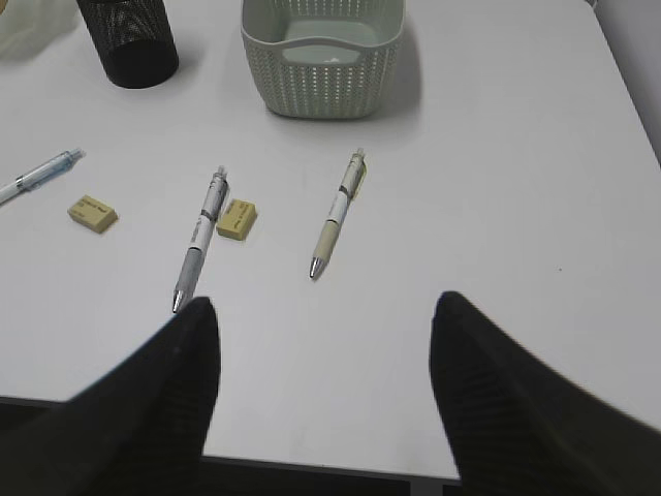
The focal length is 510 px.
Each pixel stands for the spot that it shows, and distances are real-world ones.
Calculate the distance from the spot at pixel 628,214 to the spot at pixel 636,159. About 2.8in.
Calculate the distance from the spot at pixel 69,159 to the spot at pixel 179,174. About 3.9in.
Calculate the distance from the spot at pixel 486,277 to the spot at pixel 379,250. About 3.3in.
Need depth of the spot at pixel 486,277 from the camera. About 15.4in.
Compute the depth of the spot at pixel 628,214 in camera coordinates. About 17.0in.
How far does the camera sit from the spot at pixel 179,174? About 17.9in.
